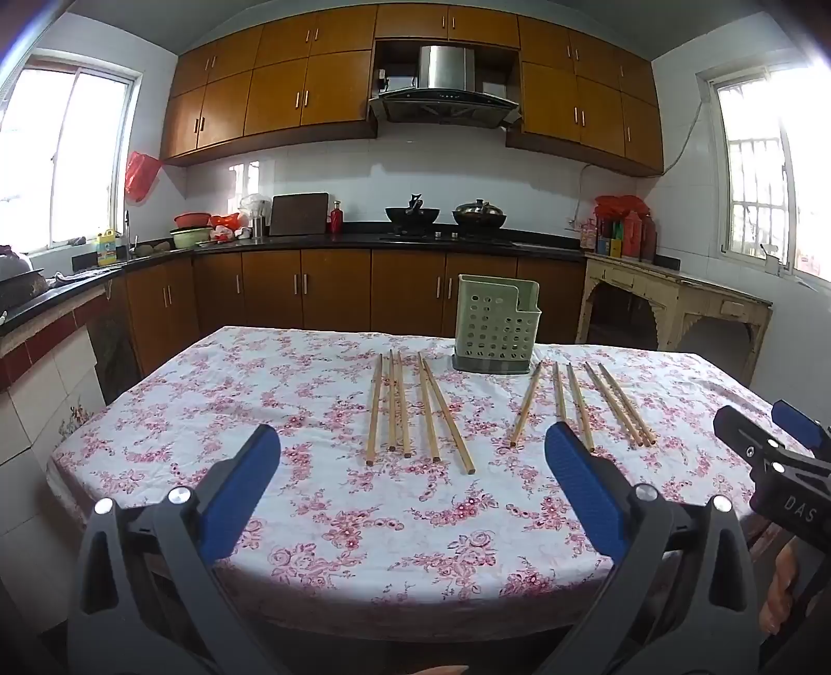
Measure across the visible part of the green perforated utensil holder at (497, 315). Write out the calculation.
Physical span ≈ 12.7 cm
Opposite edges: (456, 322), (537, 328)
Span in pixels = √((537 − 456)² + (328 − 322)²) = 81 px
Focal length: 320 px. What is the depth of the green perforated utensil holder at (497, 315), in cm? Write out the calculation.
Depth = focal length × physical span ÷ span in pixels = 320 × 12.7 ÷ 81 = 50.2 cm
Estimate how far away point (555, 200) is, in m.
1.947
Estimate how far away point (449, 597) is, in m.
0.162
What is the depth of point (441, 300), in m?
1.643
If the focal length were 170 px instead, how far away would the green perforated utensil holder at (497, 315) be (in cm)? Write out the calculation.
Depth = focal length × physical span ÷ span in pixels = 170 × 12.7 ÷ 81 = 26.7 cm
